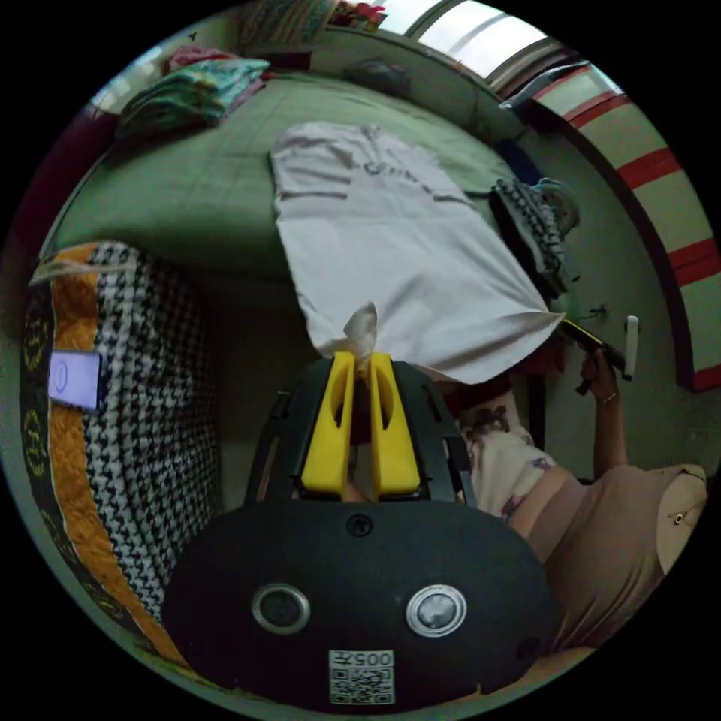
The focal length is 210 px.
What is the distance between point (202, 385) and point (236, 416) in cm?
18.9

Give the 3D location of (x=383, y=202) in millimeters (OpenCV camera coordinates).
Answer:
(40, -341, 360)

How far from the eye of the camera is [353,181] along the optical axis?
337mm

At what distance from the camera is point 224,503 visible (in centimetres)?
53.6

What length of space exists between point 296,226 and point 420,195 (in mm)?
323

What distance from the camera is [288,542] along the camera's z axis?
0.04 metres

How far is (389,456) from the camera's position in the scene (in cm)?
7.0

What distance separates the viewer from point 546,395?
113.1 centimetres

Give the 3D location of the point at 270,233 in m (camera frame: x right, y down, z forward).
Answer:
(-0.153, -0.217, 0.286)

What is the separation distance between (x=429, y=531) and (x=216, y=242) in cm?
41.3

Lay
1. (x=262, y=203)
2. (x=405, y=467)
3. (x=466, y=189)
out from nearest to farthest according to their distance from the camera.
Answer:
(x=405, y=467)
(x=262, y=203)
(x=466, y=189)

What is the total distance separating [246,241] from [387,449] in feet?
1.21

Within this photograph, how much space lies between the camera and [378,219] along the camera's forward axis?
1.145ft

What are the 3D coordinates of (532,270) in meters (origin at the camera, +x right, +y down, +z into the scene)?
(0.466, -0.266, 0.438)

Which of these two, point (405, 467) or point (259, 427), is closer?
point (405, 467)

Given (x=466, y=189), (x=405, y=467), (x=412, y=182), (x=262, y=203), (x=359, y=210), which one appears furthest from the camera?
(x=466, y=189)

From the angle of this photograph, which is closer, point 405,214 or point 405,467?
point 405,467

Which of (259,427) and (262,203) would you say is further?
(259,427)

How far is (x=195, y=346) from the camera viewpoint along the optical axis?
404 millimetres

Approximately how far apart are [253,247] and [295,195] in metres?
0.13

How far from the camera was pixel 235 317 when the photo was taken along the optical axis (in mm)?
585

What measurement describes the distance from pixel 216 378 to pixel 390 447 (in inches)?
25.90

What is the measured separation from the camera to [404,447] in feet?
0.24
